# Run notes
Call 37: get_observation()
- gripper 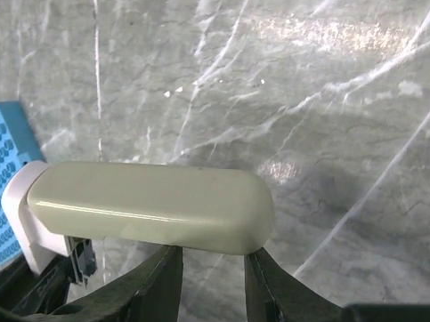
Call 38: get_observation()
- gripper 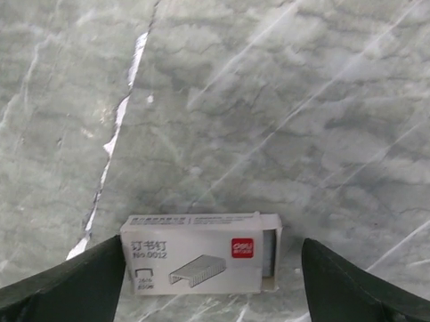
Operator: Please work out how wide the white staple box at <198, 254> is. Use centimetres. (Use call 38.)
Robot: 3.2 cm.
